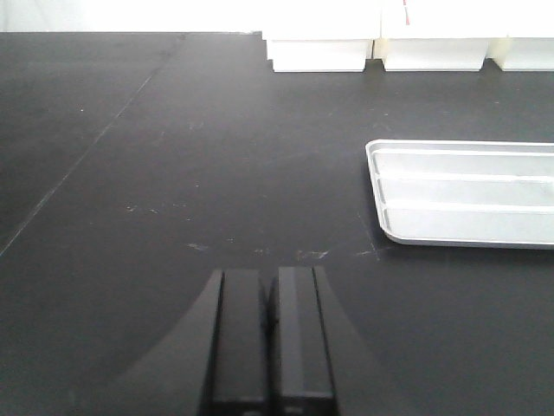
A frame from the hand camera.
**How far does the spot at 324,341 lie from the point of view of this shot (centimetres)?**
8.4

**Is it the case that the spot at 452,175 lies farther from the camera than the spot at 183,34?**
nope

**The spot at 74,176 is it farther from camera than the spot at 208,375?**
yep

